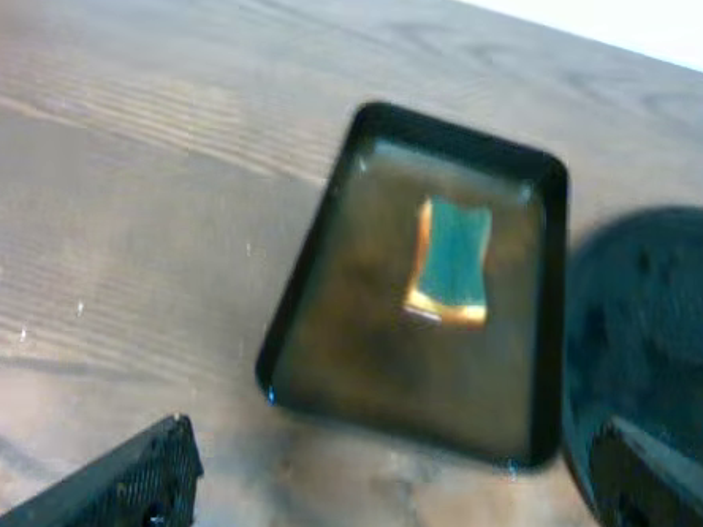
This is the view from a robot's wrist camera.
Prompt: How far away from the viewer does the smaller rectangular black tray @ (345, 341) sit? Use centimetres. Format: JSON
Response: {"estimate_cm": 35.4}

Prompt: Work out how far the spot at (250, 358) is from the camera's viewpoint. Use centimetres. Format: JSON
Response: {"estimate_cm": 34.3}

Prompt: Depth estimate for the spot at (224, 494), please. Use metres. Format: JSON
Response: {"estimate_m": 0.298}

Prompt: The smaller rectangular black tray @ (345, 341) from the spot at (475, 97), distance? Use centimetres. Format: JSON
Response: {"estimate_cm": 30.1}

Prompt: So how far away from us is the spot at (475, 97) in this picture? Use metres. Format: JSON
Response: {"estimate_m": 0.511}

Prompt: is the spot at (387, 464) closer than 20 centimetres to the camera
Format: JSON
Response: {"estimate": false}

